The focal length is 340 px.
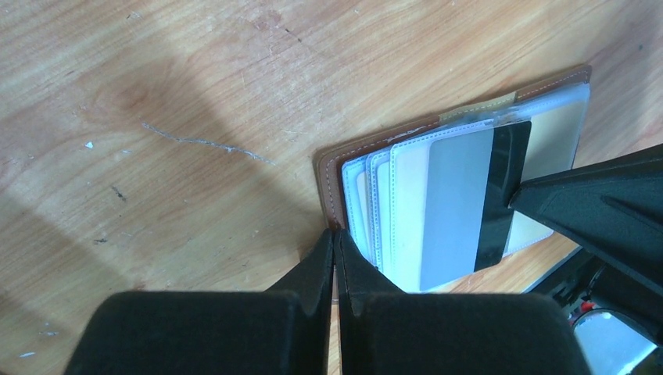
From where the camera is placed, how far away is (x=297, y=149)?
0.127 metres

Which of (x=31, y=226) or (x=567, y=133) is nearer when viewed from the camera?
(x=31, y=226)

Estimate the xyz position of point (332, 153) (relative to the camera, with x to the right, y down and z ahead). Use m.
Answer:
(-0.002, -0.015, 0.133)

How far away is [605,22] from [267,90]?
175 millimetres

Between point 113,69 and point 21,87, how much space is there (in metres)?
0.021

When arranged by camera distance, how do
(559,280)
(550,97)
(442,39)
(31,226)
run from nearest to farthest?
1. (31,226)
2. (442,39)
3. (550,97)
4. (559,280)

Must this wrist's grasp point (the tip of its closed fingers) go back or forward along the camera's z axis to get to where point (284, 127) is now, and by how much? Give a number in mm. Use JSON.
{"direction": "back", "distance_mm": 29}

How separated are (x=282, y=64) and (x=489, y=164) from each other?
0.103 metres

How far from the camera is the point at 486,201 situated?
167mm

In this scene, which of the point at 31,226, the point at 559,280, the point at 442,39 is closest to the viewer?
the point at 31,226

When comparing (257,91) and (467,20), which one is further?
(467,20)

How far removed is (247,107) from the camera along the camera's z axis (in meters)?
0.112

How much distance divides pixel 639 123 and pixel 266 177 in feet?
0.840

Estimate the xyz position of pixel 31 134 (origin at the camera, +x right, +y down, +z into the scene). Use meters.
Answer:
(-0.083, -0.015, 0.090)

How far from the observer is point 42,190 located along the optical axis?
0.319 feet

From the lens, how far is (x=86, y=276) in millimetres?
114

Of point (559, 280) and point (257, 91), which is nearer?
point (257, 91)

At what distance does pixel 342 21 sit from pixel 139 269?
11.3 cm

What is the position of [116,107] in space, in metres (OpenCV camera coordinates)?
(-0.064, -0.024, 0.096)

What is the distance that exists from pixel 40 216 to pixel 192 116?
0.054 metres

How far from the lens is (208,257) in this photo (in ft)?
0.431

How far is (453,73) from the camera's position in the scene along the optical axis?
142 mm

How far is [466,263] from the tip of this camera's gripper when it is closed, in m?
0.082

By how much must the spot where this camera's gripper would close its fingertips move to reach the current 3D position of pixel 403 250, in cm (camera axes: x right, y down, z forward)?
(3.2, 1.0, 1.1)

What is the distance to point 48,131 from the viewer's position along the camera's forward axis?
9.1cm

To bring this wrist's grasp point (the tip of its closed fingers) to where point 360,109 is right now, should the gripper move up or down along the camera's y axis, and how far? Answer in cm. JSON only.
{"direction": "up", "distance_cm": 5.0}

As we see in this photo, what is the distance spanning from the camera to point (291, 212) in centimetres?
13.9
